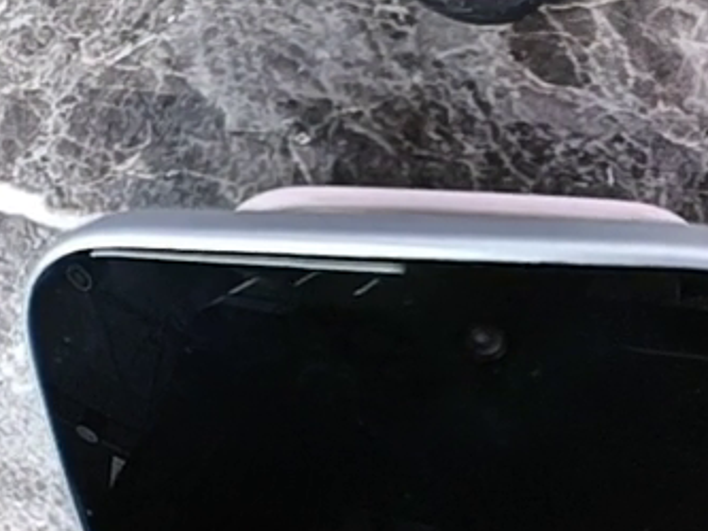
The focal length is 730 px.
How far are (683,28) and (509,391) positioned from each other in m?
0.071

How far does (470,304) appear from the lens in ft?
0.211

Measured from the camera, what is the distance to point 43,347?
72 mm

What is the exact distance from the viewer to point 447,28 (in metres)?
0.108

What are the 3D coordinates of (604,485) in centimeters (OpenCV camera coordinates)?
(2.5, 2.2, 6.8)

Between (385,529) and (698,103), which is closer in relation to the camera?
(385,529)

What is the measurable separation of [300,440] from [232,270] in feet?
0.061

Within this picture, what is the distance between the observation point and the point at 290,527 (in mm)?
76

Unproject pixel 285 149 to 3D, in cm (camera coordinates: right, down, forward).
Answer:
(-1.1, -1.8, 11.3)

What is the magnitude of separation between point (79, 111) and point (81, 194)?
0.047ft

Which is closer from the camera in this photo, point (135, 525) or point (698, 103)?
point (135, 525)

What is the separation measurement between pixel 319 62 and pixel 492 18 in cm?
2.8

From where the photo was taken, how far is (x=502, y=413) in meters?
0.067

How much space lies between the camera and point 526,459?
0.068 metres

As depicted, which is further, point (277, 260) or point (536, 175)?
point (536, 175)

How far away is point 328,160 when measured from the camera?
112mm

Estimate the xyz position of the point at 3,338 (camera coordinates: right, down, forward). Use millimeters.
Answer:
(-65, 13, 123)

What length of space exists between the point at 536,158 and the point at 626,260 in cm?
4.9

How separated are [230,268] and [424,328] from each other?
0.019m

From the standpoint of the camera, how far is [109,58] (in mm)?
118

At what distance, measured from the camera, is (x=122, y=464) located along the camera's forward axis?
7.6 cm
